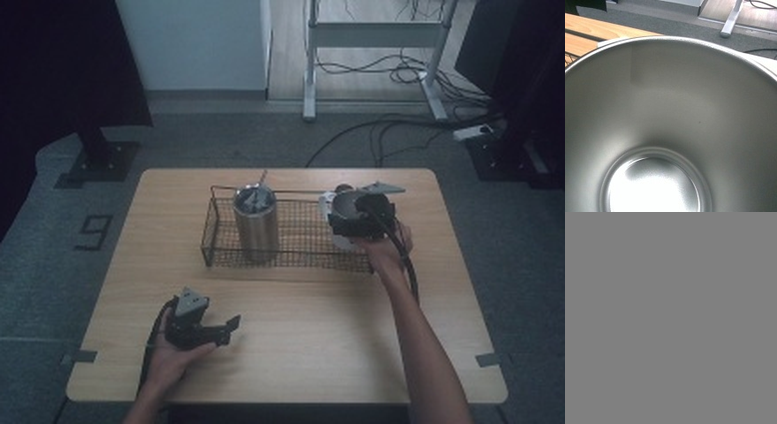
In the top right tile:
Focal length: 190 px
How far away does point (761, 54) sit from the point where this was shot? 1.485 meters
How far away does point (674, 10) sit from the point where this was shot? 1.770 meters
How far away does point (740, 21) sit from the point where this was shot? 1.707 meters
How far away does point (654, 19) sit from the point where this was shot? 1.676 meters
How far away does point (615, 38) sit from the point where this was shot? 0.354 meters
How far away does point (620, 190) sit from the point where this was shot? 0.121 meters
